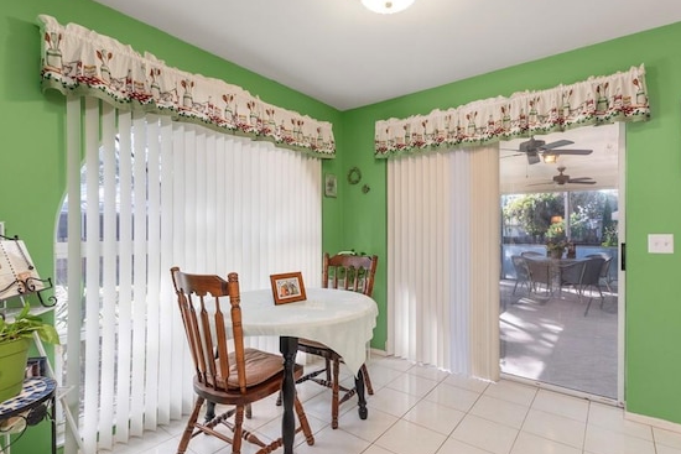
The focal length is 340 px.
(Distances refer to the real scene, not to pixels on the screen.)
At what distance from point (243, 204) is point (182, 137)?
0.64 meters

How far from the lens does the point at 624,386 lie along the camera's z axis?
2.24 m

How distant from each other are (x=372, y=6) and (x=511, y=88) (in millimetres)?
1504

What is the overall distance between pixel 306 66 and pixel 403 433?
8.94ft

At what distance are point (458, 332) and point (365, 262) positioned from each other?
42.5 inches

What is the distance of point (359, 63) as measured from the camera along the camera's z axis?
2.67 m

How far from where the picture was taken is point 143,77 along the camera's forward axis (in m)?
2.04

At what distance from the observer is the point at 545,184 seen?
2630 mm

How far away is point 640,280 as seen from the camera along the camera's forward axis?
2.16m

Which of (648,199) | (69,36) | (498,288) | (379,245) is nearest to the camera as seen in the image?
(69,36)

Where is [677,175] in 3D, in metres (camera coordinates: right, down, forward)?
(2.12, -0.33, 2.03)

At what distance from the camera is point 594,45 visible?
232 centimetres

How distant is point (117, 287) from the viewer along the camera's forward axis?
204 centimetres

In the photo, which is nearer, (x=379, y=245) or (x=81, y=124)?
(x=81, y=124)

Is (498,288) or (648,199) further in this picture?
(498,288)

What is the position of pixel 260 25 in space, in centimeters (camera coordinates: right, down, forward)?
(-50, -128, 220)

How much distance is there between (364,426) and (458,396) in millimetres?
827

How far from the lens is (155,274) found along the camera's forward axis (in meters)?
2.18

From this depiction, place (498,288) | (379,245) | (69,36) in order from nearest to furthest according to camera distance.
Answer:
(69,36) → (498,288) → (379,245)

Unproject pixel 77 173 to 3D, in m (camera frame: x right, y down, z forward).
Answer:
(-1.40, -0.28, 1.90)

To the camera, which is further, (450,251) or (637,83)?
(450,251)

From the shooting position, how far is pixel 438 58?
8.41 feet

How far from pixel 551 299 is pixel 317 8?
8.83 ft
